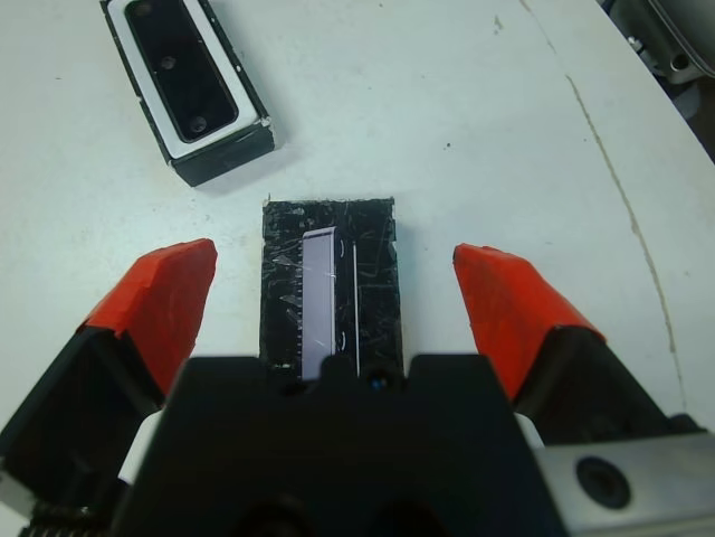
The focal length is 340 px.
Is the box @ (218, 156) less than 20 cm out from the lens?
yes
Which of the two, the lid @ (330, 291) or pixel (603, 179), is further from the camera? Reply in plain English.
Pixel (603, 179) is further away.
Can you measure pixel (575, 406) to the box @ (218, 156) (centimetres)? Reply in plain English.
roughly 15.5 cm
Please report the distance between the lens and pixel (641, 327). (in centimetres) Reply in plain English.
14.3 cm.
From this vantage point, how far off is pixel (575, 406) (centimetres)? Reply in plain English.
That's 6.8 cm.
